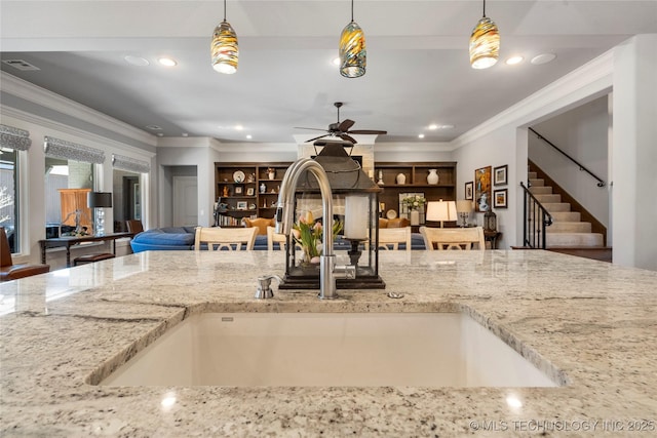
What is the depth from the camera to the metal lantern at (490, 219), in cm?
547.7
